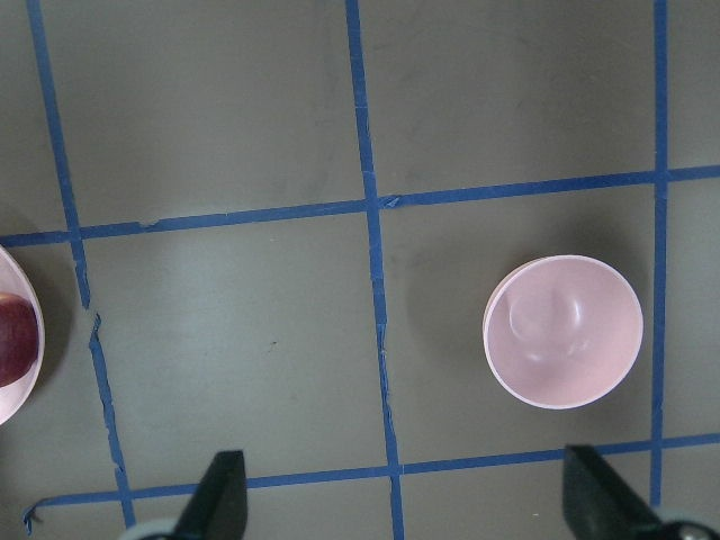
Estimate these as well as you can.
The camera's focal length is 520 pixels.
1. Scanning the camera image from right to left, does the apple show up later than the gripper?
yes
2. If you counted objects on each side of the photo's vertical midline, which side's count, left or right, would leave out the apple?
right
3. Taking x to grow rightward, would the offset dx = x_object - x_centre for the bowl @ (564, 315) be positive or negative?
positive
